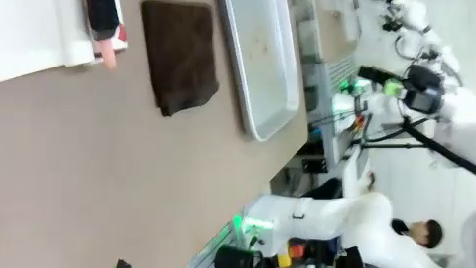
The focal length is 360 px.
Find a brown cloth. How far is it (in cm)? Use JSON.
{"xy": [178, 28], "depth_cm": 51.8}
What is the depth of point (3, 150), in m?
0.307
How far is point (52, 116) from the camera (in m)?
0.354
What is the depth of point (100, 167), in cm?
41.1
